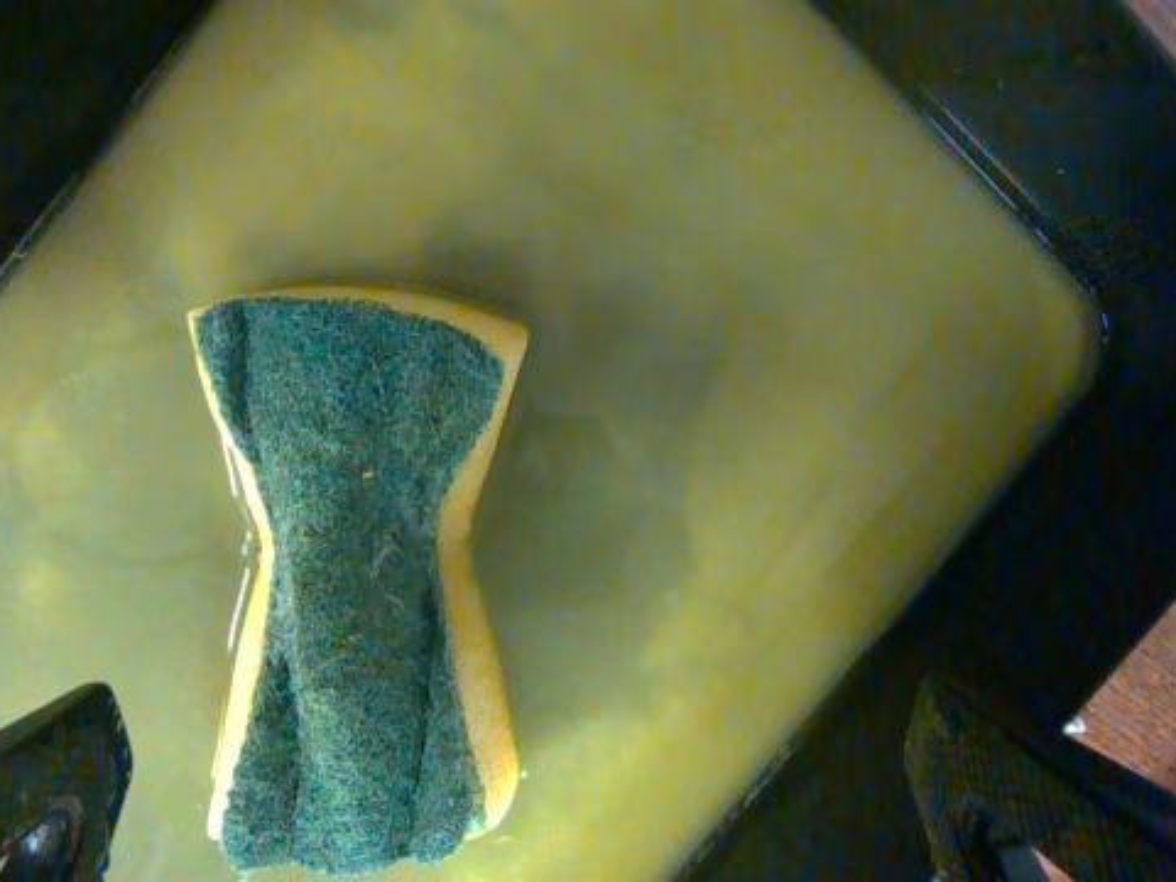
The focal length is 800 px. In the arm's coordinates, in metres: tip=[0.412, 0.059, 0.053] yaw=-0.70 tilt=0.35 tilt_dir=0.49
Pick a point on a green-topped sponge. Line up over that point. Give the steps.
Green-topped sponge: at (356, 378)
Where the gripper would land: (485, 611)
Error right in the picture ~ -0.020 m
Error up in the picture ~ 0.039 m
Picture right, in the arm's axes = (cos(yaw), sin(yaw)) = (cos(-0.70), sin(-0.70)) = (0.765, -0.644)
Picture up, in the arm's axes = (-sin(yaw), cos(yaw)) = (0.644, 0.765)
Move = error right * picture right + error up * picture up = -0.020 * (0.765, -0.644) + 0.039 * (0.644, 0.765) = (0.010, 0.043) m
Goal = tip + move = (0.412, 0.059) + (0.010, 0.043) = (0.422, 0.102) m
Length of the move = sqrt(0.010**2 + 0.043**2) = 0.044 m
Lined up already (within 0.02 m)? 0.044 >= 0.02, so no
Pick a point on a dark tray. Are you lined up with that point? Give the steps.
Dark tray: at (1042, 82)
Where the gripper would land: (485, 611)
Error right in the picture ~ 0.091 m
Error up in the picture ~ 0.088 m
Picture right, in the arm's axes = (cos(yaw), sin(yaw)) = (cos(-0.70), sin(-0.70)) = (0.765, -0.644)
Picture up, in the arm's axes = (-sin(yaw), cos(yaw)) = (0.644, 0.765)
Move = error right * picture right + error up * picture up = 0.091 * (0.765, -0.644) + 0.088 * (0.644, 0.765) = (0.126, 0.009) m
Goal = tip + move = (0.412, 0.059) + (0.126, 0.009) = (0.538, 0.068) m
Length of the move = sqrt(0.126**2 + 0.009**2) = 0.126 m
Lined up (within 0.02 m)? 0.126 >= 0.02, so no
